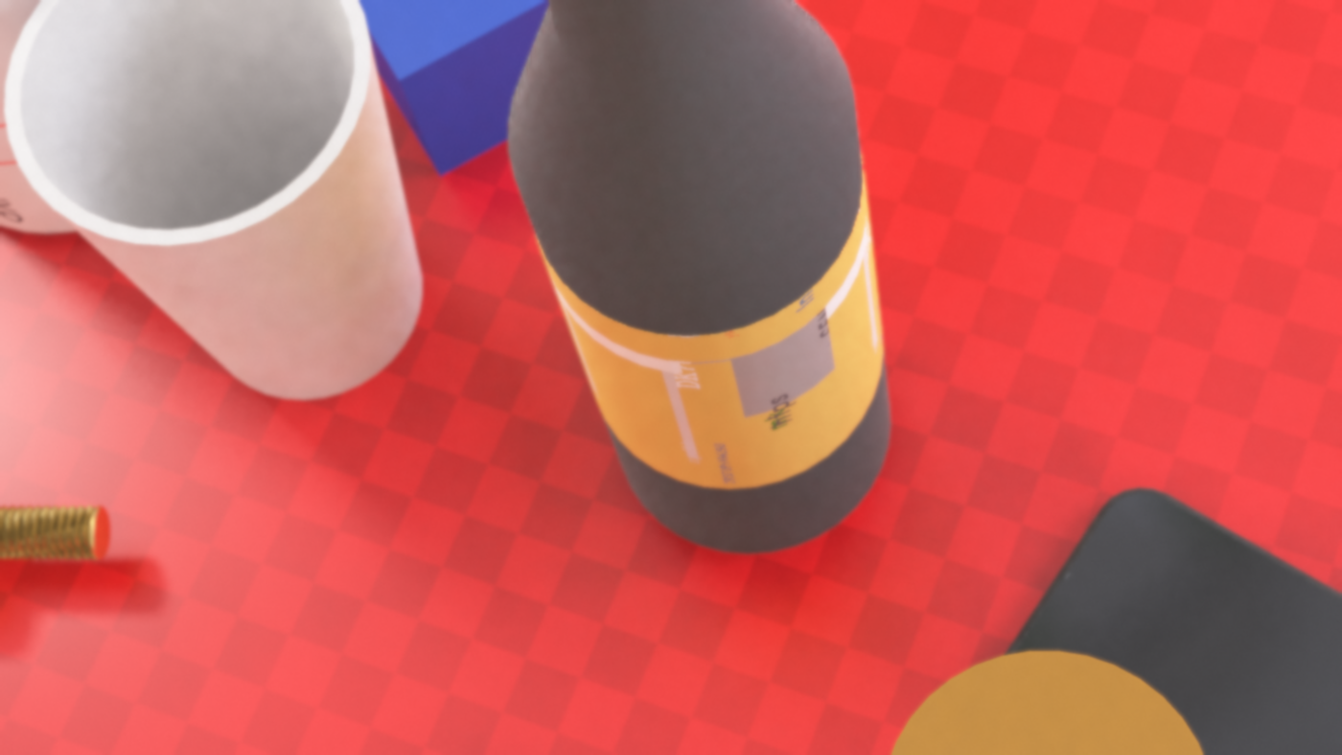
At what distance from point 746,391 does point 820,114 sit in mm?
69

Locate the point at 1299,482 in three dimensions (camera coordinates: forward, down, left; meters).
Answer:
(0.566, 0.022, -0.132)

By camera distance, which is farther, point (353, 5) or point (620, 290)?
point (353, 5)

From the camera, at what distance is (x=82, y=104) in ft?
1.792

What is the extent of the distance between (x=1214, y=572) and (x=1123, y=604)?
0.020 meters

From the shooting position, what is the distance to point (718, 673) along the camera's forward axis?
22.23 inches

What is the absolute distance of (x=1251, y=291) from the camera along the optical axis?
1.917 feet

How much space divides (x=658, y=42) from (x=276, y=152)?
0.211 m

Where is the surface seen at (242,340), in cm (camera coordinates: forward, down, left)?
(56.1, -0.8, 8.9)

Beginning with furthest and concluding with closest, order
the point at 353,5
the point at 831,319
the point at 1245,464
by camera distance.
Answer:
the point at 1245,464 → the point at 353,5 → the point at 831,319

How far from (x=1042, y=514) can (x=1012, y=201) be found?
7.5 cm

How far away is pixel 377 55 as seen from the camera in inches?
23.66

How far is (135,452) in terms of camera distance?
0.601 m

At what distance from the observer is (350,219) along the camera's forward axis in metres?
0.532

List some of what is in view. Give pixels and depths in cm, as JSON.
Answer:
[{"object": "cup", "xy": [218, 151], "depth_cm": 59.1}]

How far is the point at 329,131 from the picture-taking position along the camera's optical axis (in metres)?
0.587

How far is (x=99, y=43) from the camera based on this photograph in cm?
54.4

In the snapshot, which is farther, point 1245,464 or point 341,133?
point 1245,464
